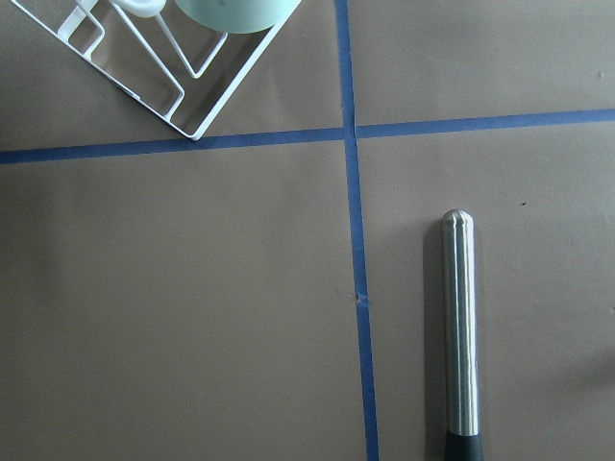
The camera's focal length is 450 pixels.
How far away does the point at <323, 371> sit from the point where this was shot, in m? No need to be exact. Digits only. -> 0.36
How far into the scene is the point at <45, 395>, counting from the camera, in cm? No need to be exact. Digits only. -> 35
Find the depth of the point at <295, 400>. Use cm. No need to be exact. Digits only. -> 36
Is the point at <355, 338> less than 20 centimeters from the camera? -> Nope.
